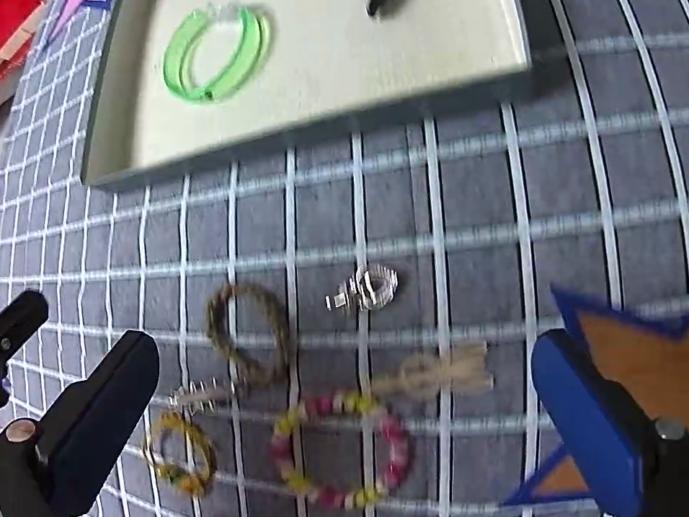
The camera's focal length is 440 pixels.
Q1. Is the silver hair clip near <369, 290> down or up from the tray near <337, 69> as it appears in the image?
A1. Down

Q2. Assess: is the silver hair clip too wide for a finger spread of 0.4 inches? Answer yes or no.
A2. Yes

